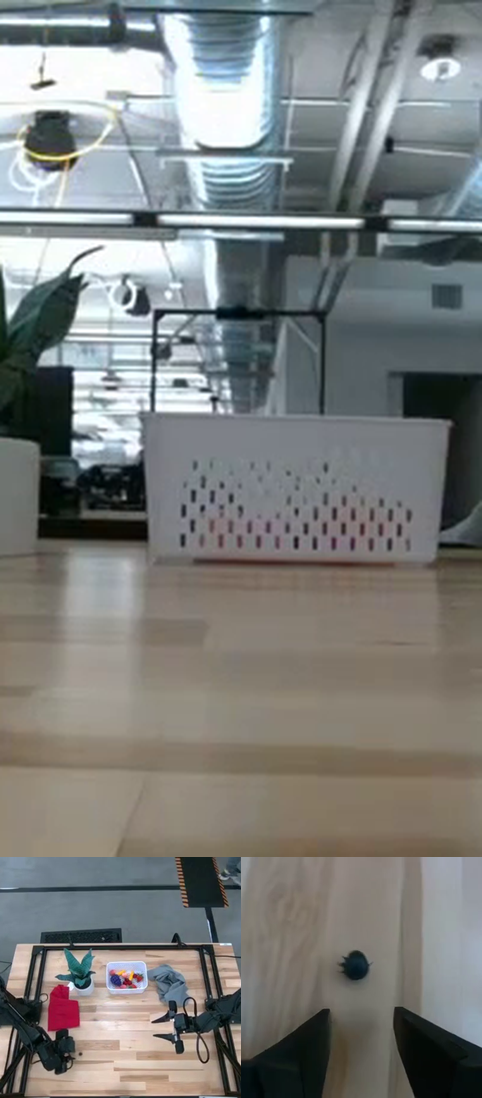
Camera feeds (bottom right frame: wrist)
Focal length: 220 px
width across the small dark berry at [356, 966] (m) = 0.015
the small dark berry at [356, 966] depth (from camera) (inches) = 4.6
